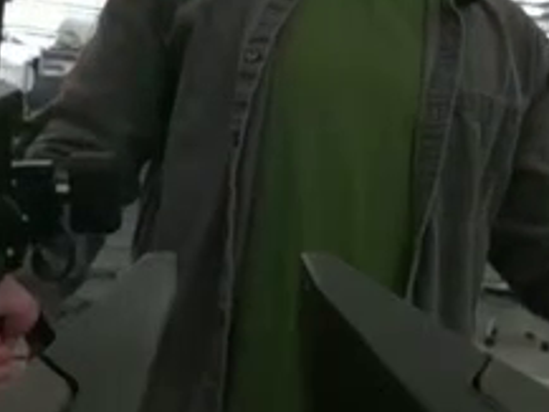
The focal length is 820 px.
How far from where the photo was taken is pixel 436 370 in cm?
7.7

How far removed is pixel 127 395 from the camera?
68 millimetres

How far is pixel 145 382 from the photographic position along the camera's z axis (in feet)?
0.236

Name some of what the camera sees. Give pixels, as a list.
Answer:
- green shirt (342, 140)

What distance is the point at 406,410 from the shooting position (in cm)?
7.6
